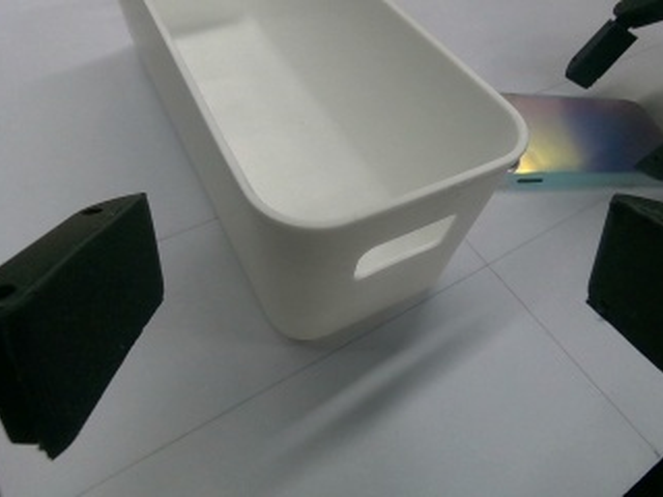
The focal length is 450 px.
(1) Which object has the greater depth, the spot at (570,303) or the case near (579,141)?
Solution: Checking the spot at (570,303) against the case near (579,141), the farther from the camera turns out to be the case near (579,141).
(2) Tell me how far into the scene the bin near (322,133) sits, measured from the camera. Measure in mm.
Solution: The distance from the camera to the bin near (322,133) is 273 millimeters.
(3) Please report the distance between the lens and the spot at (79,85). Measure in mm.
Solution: In camera coordinates, the spot at (79,85) has a depth of 287 millimeters.
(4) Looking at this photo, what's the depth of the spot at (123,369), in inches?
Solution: The depth of the spot at (123,369) is 7.3 inches.
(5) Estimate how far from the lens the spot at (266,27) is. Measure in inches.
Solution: The z-distance from the camera to the spot at (266,27) is 12.5 inches.
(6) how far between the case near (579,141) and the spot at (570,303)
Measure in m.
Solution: The direct distance between the case near (579,141) and the spot at (570,303) works out to 0.117 meters.
